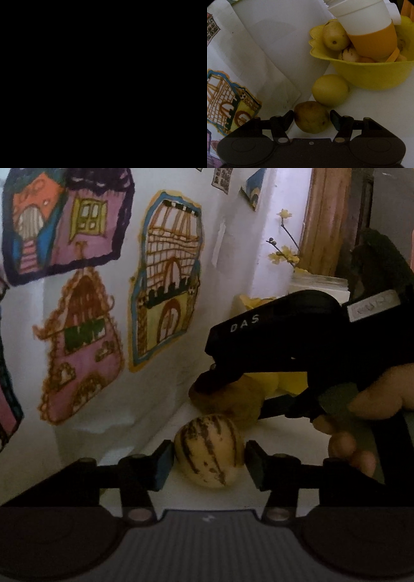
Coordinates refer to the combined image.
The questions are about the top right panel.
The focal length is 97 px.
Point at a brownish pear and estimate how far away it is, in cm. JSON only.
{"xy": [311, 117], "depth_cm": 12.4}
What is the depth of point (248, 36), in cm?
9.6
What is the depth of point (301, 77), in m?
0.178
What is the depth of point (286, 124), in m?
0.106
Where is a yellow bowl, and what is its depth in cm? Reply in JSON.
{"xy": [372, 73], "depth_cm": 8.8}
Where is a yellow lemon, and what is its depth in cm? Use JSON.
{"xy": [330, 89], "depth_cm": 14.0}
